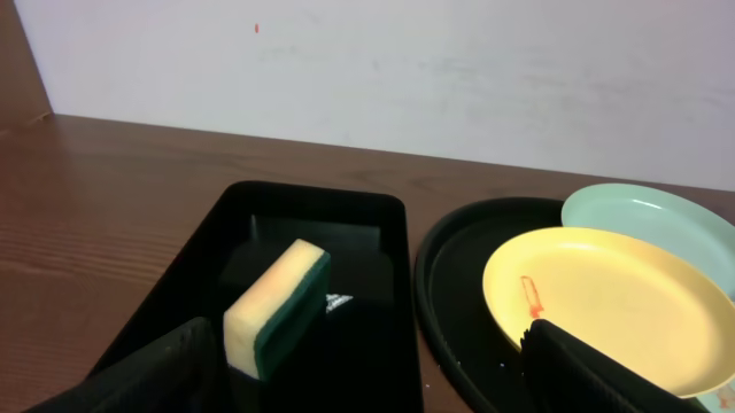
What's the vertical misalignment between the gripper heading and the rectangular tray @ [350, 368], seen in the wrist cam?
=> 15.3 cm down
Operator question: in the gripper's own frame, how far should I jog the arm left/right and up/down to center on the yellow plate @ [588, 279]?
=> 20.6 cm right; 14.2 cm down
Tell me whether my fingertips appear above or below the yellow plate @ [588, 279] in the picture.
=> below
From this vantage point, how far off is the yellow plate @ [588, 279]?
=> 34.9 cm
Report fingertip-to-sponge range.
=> 16.1 cm
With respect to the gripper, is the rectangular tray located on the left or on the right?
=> left
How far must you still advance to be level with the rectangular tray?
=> 12.1 cm
